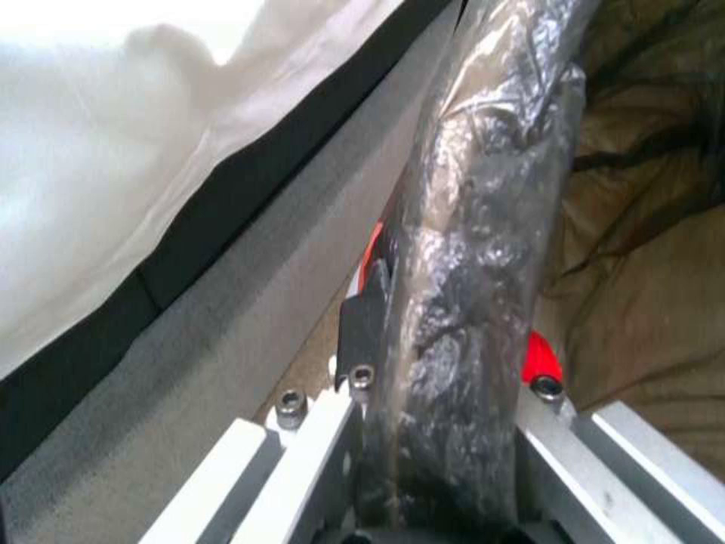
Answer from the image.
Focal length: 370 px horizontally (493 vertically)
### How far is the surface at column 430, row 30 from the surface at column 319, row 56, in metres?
It's about 0.366 metres.

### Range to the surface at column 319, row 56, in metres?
Close to 0.255 metres.

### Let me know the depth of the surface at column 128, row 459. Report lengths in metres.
Estimated at 0.272 metres.

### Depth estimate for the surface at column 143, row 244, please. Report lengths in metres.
About 0.194 metres.

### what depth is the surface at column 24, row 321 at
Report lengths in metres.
Roughly 0.135 metres from the viewpoint.

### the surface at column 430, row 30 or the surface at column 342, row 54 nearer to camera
That's the surface at column 342, row 54.

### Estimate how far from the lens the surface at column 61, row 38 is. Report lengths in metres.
Somewhere near 0.116 metres.

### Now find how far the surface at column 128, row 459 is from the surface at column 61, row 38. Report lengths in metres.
Around 0.237 metres.

